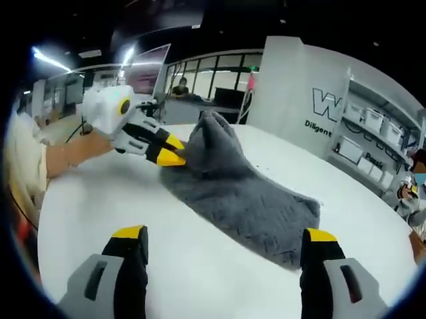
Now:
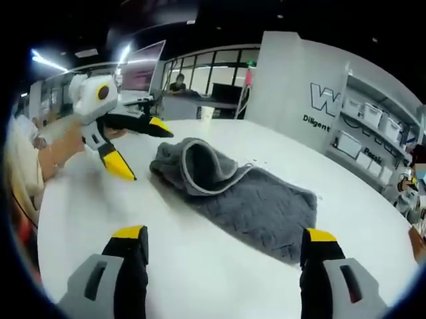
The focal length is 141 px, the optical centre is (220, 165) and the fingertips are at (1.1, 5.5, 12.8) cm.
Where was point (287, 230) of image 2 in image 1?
[290, 237]
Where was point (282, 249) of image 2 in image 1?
[284, 255]
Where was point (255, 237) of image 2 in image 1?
[258, 242]
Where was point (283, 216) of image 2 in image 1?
[286, 223]
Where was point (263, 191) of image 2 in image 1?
[267, 198]
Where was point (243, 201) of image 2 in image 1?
[247, 207]
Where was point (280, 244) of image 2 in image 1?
[282, 250]
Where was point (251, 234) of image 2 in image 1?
[254, 239]
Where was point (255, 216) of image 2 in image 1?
[258, 221]
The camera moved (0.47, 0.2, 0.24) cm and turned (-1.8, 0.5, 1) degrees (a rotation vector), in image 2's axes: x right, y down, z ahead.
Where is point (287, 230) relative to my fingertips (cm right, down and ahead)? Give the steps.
Match in image 1: (290, 237)
Lens distortion: too large to triangulate
Depth ≈ 17.8 cm
Right of the camera ≈ 10.1 cm
Down from the camera ≈ 9.9 cm
Offset = (right, down, depth) - fingertips = (10.1, 9.9, 17.8) - (1.1, 5.5, 12.8) = (9.0, 4.4, 5.0) cm
Would closing now pinch that exact spot? no
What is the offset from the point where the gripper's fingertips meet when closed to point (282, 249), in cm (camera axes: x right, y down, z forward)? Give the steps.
Match in image 1: (284, 255)
Lens distortion: too large to triangulate
Depth ≈ 15.2 cm
Right of the camera ≈ 8.4 cm
Down from the camera ≈ 11.4 cm
Offset = (right, down, depth) - fingertips = (8.4, 11.4, 15.2) - (1.1, 5.5, 12.8) = (7.3, 5.9, 2.4) cm
Would closing now pinch that exact spot? no
